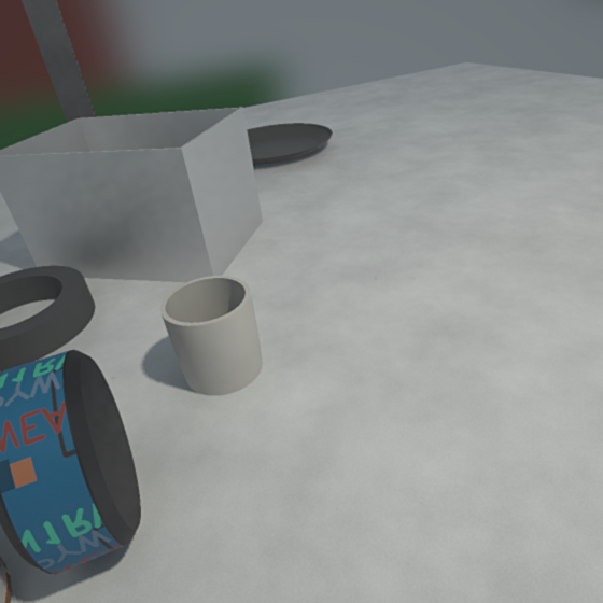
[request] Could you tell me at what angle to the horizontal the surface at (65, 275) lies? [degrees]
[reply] 1
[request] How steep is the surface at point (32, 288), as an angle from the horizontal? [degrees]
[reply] 90
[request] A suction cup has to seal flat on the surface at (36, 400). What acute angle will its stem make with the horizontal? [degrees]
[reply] 74
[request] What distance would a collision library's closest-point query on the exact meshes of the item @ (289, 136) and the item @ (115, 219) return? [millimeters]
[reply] 150
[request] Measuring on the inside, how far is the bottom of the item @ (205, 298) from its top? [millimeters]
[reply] 51
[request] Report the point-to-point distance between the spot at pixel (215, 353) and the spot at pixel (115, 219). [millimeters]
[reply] 184
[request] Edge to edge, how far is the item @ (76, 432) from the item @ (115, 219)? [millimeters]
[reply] 162
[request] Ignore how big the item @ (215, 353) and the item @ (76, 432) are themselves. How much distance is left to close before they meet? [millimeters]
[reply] 43
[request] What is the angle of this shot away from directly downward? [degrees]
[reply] 57
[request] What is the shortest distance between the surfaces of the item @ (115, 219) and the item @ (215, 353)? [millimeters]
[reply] 84
